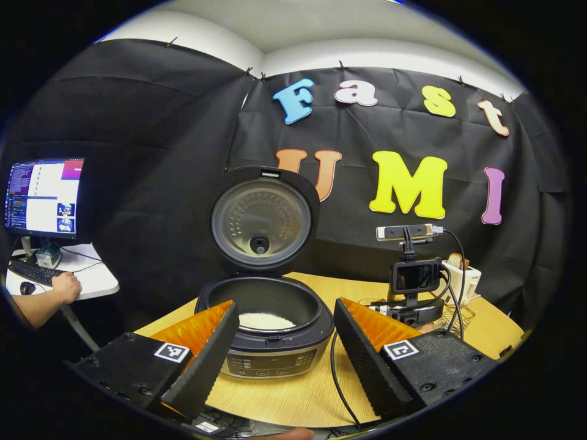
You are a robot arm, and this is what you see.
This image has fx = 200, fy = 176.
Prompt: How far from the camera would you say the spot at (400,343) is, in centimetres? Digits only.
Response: 6.3

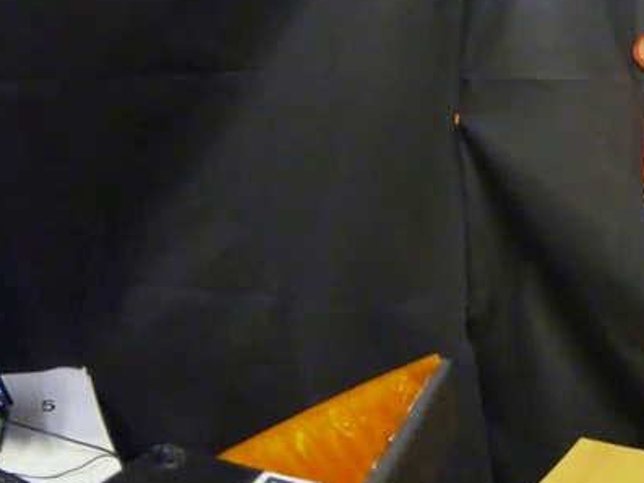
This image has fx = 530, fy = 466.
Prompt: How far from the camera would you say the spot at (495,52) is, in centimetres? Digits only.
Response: 64.8

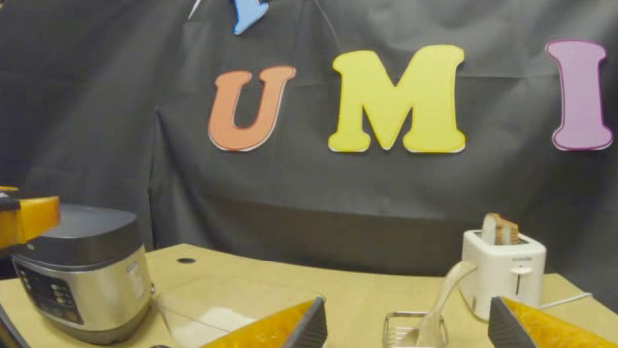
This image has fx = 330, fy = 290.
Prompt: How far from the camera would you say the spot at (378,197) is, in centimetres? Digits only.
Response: 77.1

